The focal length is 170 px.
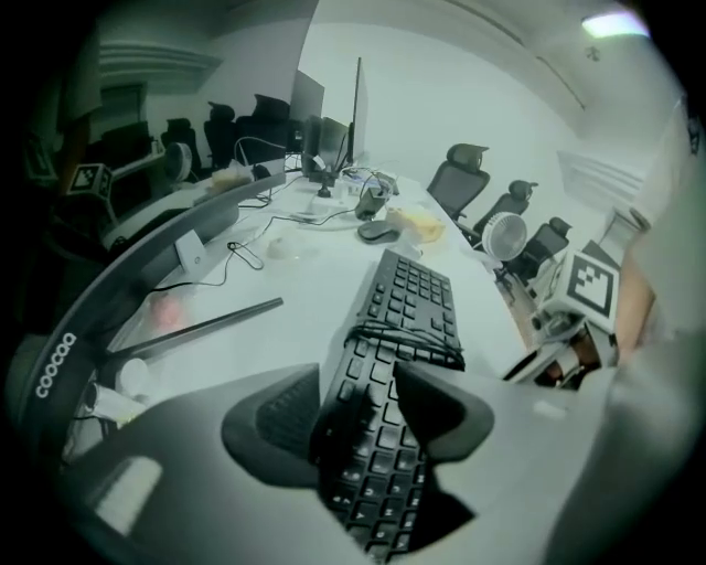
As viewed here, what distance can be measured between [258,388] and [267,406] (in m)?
0.013

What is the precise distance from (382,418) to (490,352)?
197 millimetres

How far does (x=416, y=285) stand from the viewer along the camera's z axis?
226 millimetres

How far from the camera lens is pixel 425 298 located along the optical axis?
213mm

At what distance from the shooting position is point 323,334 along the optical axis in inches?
6.84

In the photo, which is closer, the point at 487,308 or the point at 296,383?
the point at 296,383

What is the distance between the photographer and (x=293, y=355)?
5.91 inches

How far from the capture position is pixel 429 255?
0.349 m

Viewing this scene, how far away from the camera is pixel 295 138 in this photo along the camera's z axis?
1.779ft

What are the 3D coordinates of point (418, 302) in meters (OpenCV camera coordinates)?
(0.078, 0.026, 0.202)

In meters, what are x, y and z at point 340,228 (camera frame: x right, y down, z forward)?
(-0.035, -0.116, 0.348)

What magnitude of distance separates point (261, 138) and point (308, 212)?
248 millimetres

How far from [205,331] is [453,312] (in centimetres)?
30.0

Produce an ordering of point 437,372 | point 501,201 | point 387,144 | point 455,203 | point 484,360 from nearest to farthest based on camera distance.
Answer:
1. point 437,372
2. point 484,360
3. point 455,203
4. point 501,201
5. point 387,144

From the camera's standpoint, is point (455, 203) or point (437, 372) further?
point (455, 203)

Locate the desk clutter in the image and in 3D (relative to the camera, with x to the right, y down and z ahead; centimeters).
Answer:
[370,210], at (3.2, -17.3, 37.8)

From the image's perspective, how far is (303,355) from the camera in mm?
152

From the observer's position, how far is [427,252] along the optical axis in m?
0.357
